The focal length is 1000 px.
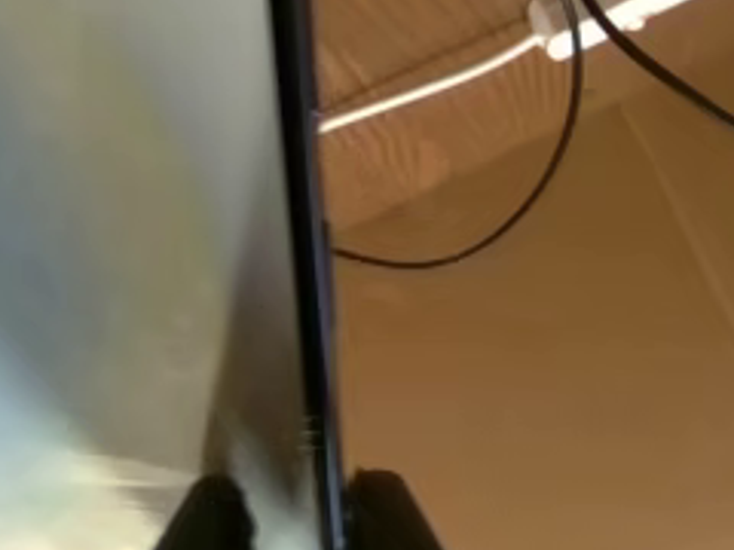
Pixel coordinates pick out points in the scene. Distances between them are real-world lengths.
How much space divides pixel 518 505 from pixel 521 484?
0.065 ft

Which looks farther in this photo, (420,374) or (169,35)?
(420,374)

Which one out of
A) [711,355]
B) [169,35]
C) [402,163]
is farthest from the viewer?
[711,355]

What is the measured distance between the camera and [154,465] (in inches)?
3.49

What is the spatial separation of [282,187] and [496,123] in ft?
2.399

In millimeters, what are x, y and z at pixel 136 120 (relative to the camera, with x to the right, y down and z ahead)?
(-17, -12, 72)

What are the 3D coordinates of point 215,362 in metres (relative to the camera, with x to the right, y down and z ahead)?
(-0.013, 0.007, 0.083)

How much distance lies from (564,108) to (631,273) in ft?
0.604

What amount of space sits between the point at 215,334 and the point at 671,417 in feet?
2.979

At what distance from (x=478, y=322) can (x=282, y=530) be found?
0.885m

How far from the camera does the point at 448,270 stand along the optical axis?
0.973 metres

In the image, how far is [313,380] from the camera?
3.33 inches

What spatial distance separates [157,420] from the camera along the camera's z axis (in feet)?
0.283

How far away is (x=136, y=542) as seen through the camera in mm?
93

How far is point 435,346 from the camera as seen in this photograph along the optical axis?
0.975 meters

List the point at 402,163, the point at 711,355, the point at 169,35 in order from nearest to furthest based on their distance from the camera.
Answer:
the point at 169,35 → the point at 402,163 → the point at 711,355

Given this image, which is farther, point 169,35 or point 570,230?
point 570,230

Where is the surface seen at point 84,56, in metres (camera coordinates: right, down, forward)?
(-0.021, -0.016, 0.070)

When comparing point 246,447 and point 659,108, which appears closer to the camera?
point 246,447

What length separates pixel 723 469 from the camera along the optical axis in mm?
928

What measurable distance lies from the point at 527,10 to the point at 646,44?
0.251 m

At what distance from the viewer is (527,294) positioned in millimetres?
961

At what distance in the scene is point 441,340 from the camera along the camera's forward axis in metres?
0.975
